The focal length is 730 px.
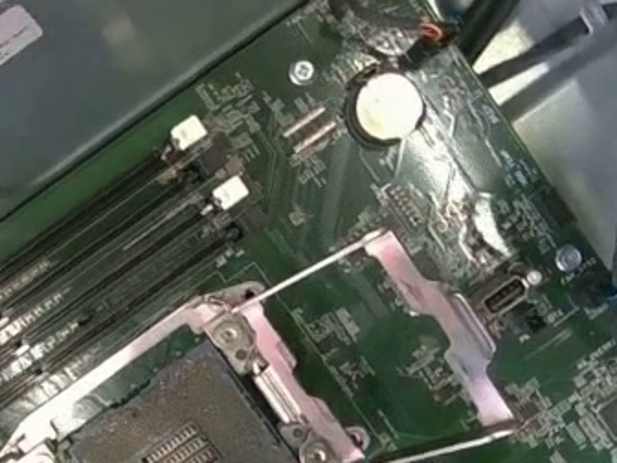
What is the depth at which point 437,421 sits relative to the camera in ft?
0.767

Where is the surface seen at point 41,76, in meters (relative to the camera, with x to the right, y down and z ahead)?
(-0.051, -0.030, 0.135)

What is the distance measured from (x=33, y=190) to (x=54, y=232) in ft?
0.047

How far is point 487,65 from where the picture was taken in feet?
0.828

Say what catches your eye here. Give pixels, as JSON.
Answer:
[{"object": "socket", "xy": [155, 458]}]

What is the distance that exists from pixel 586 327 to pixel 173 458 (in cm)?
13.8

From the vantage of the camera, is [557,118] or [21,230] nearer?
[21,230]

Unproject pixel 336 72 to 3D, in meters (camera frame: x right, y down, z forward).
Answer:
(0.008, -0.048, 0.229)

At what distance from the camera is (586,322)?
24.2 cm

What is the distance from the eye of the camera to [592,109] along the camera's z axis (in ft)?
0.844

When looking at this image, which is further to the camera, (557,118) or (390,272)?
(557,118)

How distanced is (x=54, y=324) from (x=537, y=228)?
15.4 cm

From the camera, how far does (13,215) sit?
8.48 inches

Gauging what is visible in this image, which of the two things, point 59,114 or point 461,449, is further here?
point 461,449

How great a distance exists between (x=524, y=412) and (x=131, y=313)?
129 millimetres

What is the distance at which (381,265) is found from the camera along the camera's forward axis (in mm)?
232

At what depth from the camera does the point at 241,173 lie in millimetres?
222

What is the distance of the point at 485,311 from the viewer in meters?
0.235
